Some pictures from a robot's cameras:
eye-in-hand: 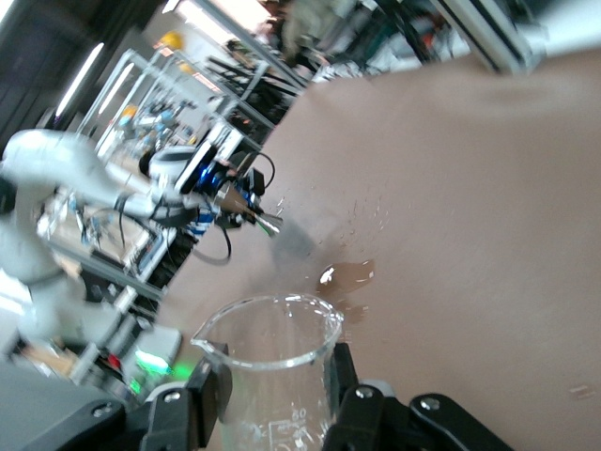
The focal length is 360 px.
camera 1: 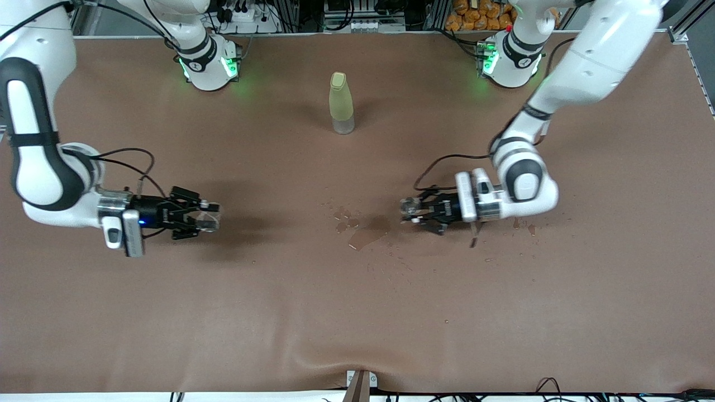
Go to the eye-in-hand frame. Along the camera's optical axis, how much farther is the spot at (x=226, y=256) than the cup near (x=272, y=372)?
approximately 106.6 cm
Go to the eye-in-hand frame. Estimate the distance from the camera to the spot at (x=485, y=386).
approximately 31.6 cm
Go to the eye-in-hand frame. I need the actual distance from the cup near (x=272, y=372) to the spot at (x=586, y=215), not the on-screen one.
approximately 34.0 cm
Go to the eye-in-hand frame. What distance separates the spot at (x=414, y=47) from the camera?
approximately 81.8 cm
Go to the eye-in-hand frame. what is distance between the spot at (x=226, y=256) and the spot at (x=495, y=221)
approximately 91.5 cm
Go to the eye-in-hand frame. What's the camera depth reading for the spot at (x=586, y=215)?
approximately 32.4 cm
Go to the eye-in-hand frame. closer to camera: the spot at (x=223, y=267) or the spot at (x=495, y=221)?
the spot at (x=495, y=221)
